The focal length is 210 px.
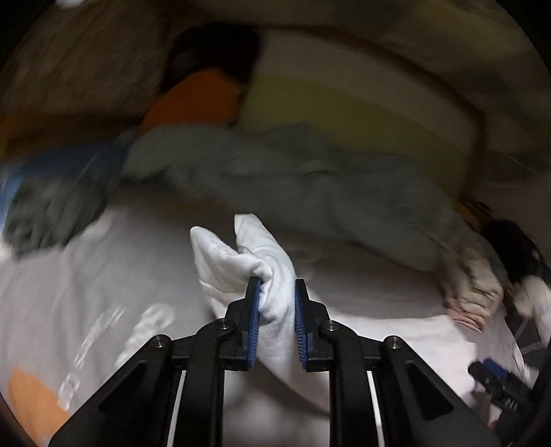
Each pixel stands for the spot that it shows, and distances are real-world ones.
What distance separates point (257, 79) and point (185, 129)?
55.3 centimetres

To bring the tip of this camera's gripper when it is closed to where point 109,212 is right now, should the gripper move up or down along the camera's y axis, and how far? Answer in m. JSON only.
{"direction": "up", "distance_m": 0.071}

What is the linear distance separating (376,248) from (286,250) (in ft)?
0.887

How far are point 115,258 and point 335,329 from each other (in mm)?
312

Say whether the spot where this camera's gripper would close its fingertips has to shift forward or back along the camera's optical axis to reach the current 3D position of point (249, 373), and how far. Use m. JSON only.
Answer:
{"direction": "forward", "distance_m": 0.035}

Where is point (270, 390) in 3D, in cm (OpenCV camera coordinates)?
(-0.3, 14.8, 15.3)

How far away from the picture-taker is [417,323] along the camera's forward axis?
25.6cm

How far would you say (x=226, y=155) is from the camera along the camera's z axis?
2.076 ft

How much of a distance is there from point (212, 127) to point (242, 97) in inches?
14.70

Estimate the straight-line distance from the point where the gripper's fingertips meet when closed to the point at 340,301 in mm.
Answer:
228

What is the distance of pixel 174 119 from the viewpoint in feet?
2.412

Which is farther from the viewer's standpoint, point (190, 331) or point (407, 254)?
point (407, 254)

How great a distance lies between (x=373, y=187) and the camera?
76.1cm

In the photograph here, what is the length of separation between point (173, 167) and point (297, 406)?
0.610 metres

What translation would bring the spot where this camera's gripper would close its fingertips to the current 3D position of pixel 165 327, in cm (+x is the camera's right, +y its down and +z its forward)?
(-11.6, 7.0, 5.7)

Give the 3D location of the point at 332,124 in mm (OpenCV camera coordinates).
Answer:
(294, -527, 937)

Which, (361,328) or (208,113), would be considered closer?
(361,328)

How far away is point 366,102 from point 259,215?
867 millimetres

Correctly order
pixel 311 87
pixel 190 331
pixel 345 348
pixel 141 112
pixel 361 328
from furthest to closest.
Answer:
pixel 311 87 > pixel 141 112 > pixel 361 328 > pixel 190 331 > pixel 345 348

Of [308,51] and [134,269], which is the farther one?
[308,51]

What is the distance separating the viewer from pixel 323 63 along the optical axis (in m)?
0.812

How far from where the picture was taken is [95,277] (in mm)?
199

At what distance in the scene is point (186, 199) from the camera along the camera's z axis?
0.521 metres

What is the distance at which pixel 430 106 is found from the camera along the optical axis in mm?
822

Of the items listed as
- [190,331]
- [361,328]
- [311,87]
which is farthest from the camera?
[311,87]

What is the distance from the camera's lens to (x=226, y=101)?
82.1cm

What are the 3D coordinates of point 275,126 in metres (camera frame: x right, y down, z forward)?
(0.006, -0.512, 0.959)
